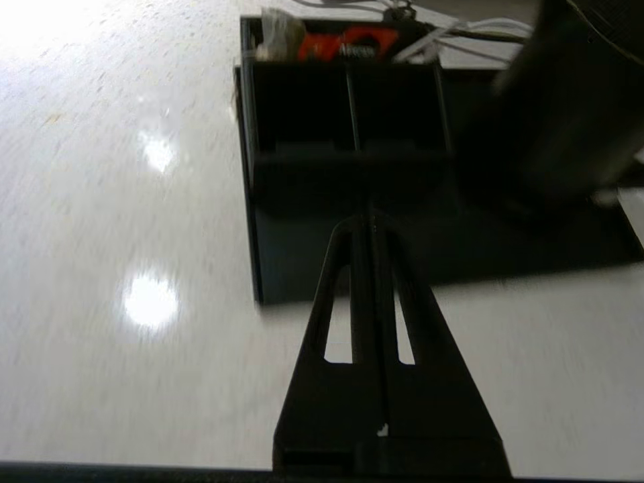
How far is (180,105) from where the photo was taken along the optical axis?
39.2 centimetres

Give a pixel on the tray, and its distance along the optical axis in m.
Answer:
(504, 247), 0.374 m

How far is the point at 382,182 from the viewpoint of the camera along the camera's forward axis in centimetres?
34.8

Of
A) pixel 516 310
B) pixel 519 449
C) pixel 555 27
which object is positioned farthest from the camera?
pixel 516 310

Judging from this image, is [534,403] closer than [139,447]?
No

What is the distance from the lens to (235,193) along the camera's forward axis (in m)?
0.36

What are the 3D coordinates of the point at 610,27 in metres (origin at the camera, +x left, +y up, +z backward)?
(-0.162, 0.120, -0.237)

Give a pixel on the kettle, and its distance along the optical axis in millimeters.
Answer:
(571, 100), 275 millimeters

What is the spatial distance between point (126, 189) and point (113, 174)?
1.9cm

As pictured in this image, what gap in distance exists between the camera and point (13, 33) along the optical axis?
40.7cm

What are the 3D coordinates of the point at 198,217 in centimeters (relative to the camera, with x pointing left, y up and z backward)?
(9.8, 1.9, -34.7)

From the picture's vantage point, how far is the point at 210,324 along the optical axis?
0.31 m

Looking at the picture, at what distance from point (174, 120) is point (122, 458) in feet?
0.88

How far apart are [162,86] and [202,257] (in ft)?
0.58

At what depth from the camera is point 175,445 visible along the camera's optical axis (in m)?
0.28

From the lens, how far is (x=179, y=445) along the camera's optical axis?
0.912 feet

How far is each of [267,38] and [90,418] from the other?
296 millimetres

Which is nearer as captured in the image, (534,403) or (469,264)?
(534,403)

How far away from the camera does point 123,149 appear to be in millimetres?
366
